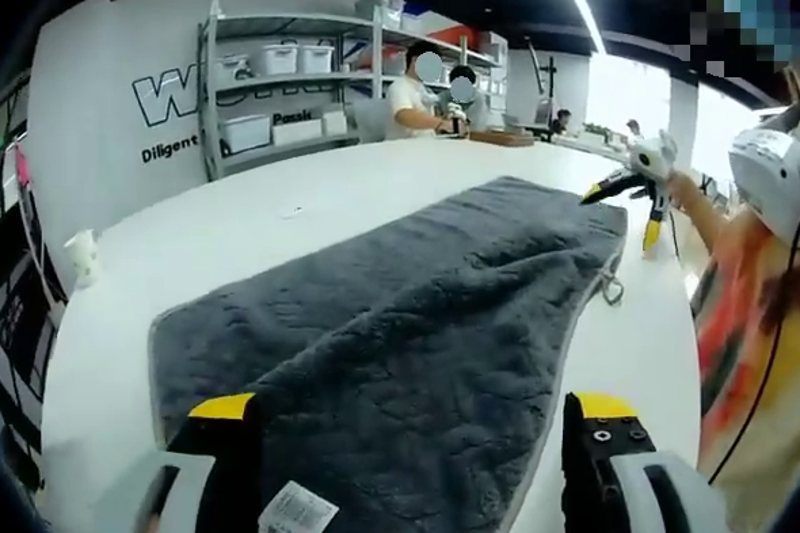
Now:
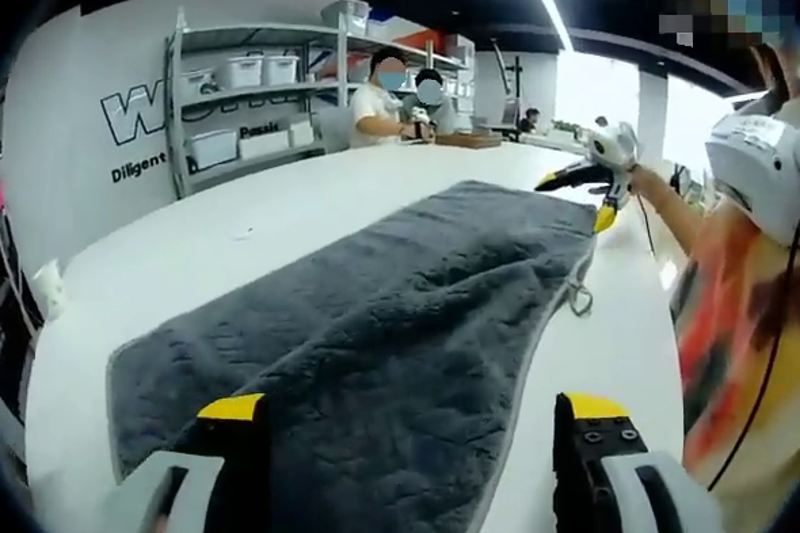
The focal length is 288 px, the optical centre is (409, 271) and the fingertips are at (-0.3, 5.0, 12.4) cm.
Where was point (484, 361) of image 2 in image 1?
[531, 332]
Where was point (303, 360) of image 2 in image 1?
[374, 321]
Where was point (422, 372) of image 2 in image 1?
[478, 339]
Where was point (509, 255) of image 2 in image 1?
[548, 246]
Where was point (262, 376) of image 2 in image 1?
[333, 336]
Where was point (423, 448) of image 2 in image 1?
[484, 405]
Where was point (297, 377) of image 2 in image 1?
[368, 337]
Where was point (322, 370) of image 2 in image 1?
[391, 333]
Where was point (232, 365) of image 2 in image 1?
[292, 329]
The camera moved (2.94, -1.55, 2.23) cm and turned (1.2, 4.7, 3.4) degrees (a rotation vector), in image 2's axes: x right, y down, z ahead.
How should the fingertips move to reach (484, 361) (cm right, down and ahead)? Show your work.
In image 1: (531, 332)
Lens distortion: small
With the camera's turn undone = (531, 332) rotated by (-1.2, -4.7, -3.4) degrees = (508, 330)
Shift in y = 330 - 361 = -31 px
Pixels from centre = 330 - 271 = 59 px
Depth = (focal length × move down - pixels from centre × move ahead) / shift = (288 × (-1.55) - 59 × 2.23) / (-31) = (-446.4 - 131.57) / (-31) = -577.97 / (-31) = 18.6 cm
Right of the camera ≈ 5.1 cm
Down from the camera ≈ 6.2 cm
Offset = (right, down, depth) - fingertips = (5.1, 6.2, 18.6) - (-0.3, 5.0, 12.4) = (5.4, 1.2, 6.2) cm
If I closed now, would that point be between the fingertips? no
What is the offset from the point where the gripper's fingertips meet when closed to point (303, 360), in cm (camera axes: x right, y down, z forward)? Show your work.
In image 1: (374, 321)
Lens distortion: too large to triangulate
Depth by eye ≈ 16.6 cm
Right of the camera ≈ -6.7 cm
Down from the camera ≈ 5.6 cm
Offset = (right, down, depth) - fingertips = (-6.7, 5.6, 16.6) - (-0.3, 5.0, 12.4) = (-6.4, 0.6, 4.2) cm
If I closed now, would that point be between the fingertips? no
